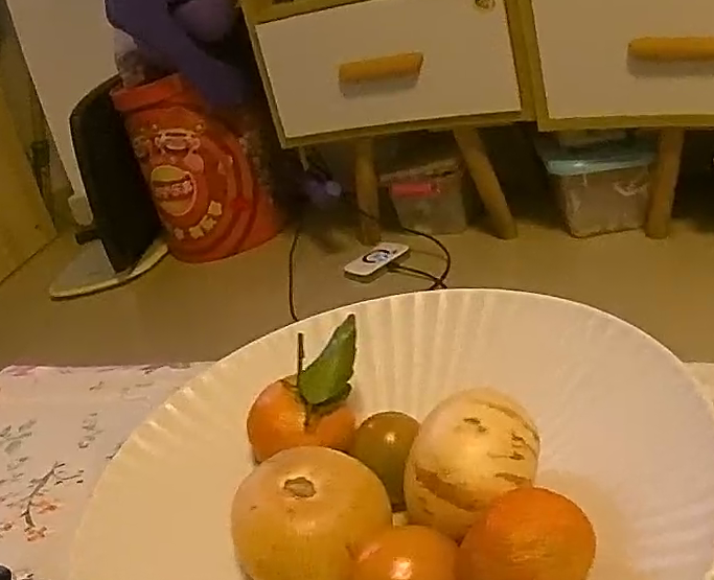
large orange (x, y): (530, 539)
point-to-point distance the spot at pixel (568, 72)–the spot at pixel (204, 525): 33.5 inches
the spot at pixel (270, 85) depth: 44.6 inches
